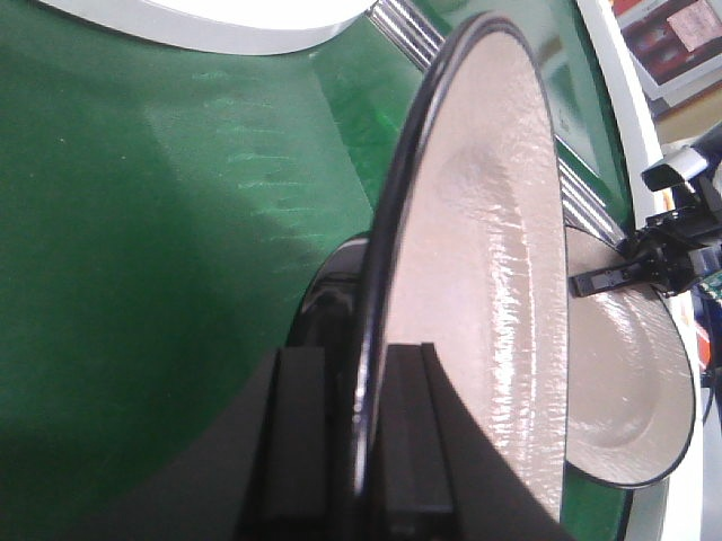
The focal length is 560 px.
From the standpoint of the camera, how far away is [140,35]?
0.33m

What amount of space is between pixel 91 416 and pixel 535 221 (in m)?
0.22

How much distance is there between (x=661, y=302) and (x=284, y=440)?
0.54 metres

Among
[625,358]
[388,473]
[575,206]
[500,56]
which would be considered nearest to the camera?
[388,473]

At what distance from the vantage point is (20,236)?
0.864 feet

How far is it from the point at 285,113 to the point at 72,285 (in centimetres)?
19.9

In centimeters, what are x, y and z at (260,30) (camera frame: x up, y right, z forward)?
(14.3, -5.8, 36.7)

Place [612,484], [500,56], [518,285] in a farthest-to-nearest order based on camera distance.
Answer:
[612,484] → [518,285] → [500,56]

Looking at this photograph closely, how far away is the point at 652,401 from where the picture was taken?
480mm

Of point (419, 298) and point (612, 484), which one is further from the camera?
point (612, 484)

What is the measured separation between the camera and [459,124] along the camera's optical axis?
17.8 cm

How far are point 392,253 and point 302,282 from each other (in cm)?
26.8

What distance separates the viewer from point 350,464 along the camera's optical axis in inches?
3.21

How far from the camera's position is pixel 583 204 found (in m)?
0.73

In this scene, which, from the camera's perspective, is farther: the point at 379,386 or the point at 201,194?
the point at 201,194

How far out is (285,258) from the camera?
361 mm

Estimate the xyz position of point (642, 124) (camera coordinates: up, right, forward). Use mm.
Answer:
(192, 463, 876)

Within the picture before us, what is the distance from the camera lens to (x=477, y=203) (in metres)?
0.21

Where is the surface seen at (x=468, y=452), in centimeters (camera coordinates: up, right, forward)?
(-3.0, 1.8, 8.1)

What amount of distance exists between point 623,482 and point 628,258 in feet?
0.67

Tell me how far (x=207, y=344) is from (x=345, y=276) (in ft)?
0.63

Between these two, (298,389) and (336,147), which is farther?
(336,147)

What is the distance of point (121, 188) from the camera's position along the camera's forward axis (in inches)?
11.97
